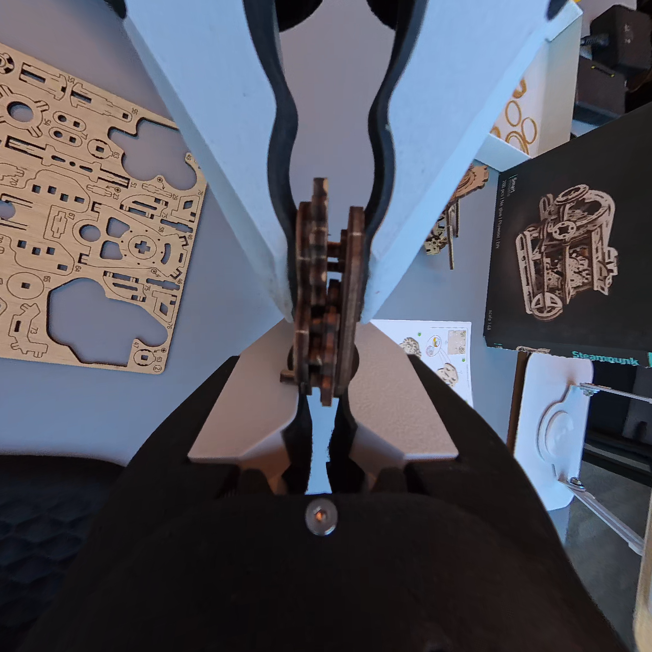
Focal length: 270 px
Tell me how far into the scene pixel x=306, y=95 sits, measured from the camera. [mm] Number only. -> 218
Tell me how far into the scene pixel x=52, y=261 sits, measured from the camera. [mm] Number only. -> 159
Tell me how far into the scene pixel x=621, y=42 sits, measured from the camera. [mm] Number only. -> 359
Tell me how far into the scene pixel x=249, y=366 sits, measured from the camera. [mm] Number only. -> 91
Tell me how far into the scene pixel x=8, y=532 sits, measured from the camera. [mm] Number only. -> 145
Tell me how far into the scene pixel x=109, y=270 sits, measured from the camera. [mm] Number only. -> 170
